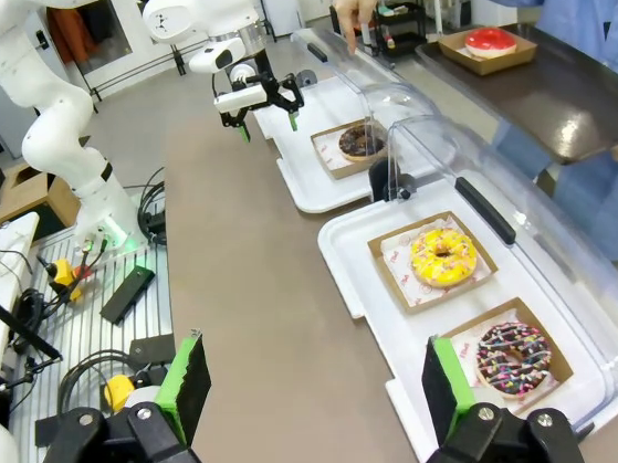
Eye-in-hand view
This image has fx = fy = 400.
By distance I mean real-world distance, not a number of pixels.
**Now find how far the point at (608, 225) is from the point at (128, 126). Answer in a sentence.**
In the real scene, the point at (128, 126) and the point at (608, 225) are separated by 341.0 cm, point to point.

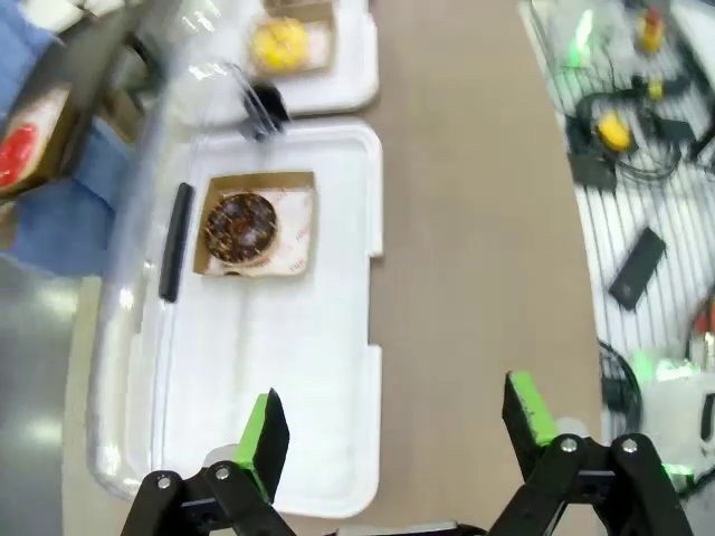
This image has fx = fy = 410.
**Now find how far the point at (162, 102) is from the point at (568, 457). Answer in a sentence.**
In the real scene, the point at (568, 457) and the point at (162, 102) are separated by 42.8 cm, point to point.

